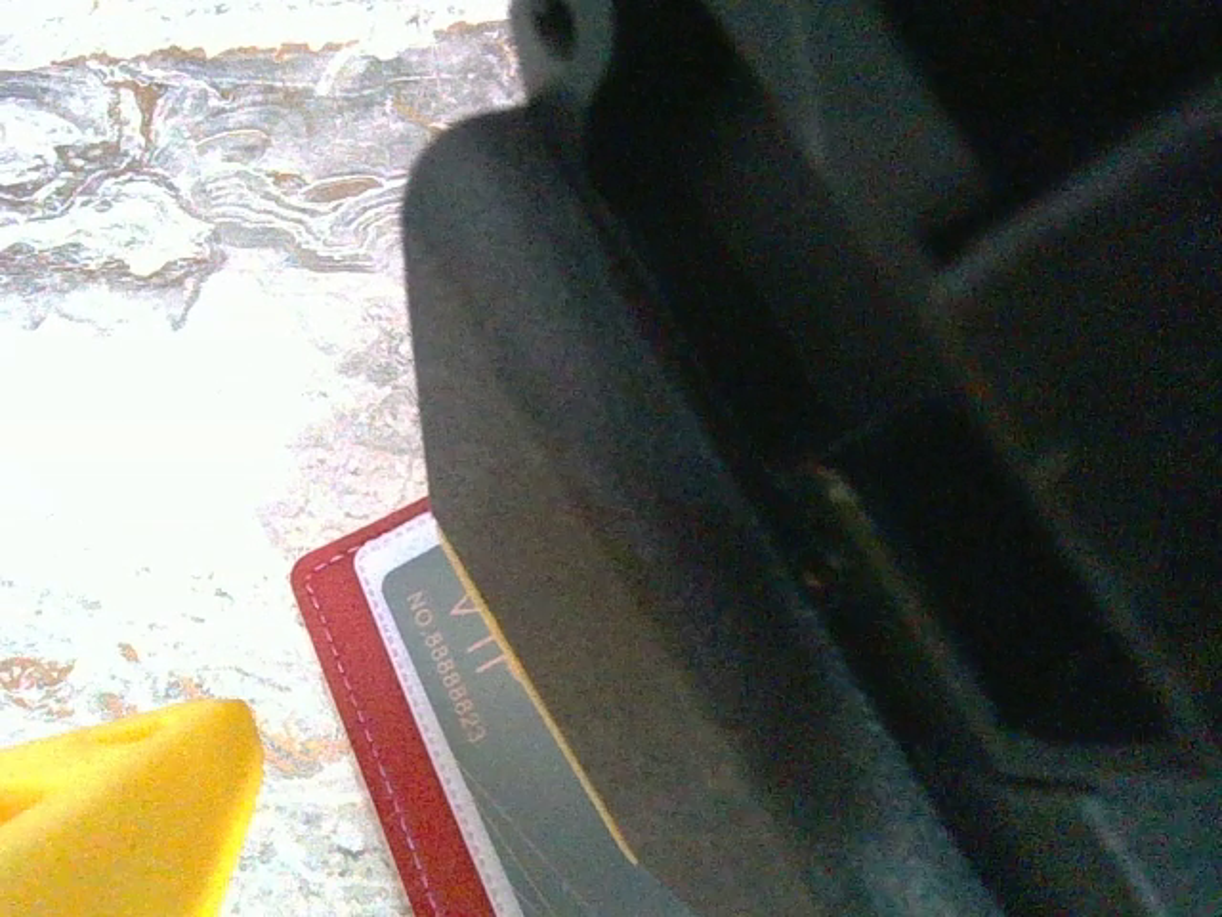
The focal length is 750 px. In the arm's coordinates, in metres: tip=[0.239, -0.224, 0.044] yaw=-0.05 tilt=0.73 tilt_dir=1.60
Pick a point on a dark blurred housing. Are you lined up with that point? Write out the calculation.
Dark blurred housing: pixel (802, 476)
Where the gripper would land if lowered vertically: (630, 741)
Gap right in the image ≈ 0.013 m
Gap up in the image ≈ 0.018 m
Image right, in the arm's axes = (cos(yaw), sin(yaw)) = (cos(-0.05), sin(-0.05)) = (0.999, -0.050)
Image up, in the arm's axes = (-sin(yaw), cos(yaw)) = (0.050, 0.999)
Move = gap right · image right + gap up · image up = 0.013 · (0.999, -0.050) + 0.018 · (0.050, 0.999) = (0.014, 0.017) m
Target = tip + move = (0.239, -0.224) + (0.014, 0.017) = (0.253, -0.207) m
Length of the move = √(0.014² + 0.017²) = 0.022 m
Lined up (within 0.02 m)? 0.022 ≥ 0.02, so no
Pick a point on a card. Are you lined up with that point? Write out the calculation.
Card: pixel (497, 767)
Where the gripper would land if lowered vertically: (630, 741)
Gap right in the image ≈ -0.022 m
Gap up in the image ≈ -0.005 m
Image right, in the arm's axes = (cos(yaw), sin(yaw)) = (cos(-0.05), sin(-0.05)) = (0.999, -0.050)
Image up, in the arm's axes = (-sin(yaw), cos(yaw)) = (0.050, 0.999)
Move = gap right · image right + gap up · image up = -0.022 · (0.999, -0.050) + (-0.005) · (0.050, 0.999) = (-0.022, -0.004) m
Target = tip + move = (0.239, -0.224) + (-0.022, -0.004) = (0.217, -0.228) m
Length of the move = √((-0.022)² + (-0.004)²) = 0.022 m
Lined up (within 0.02 m)? 0.022 ≥ 0.02, so no
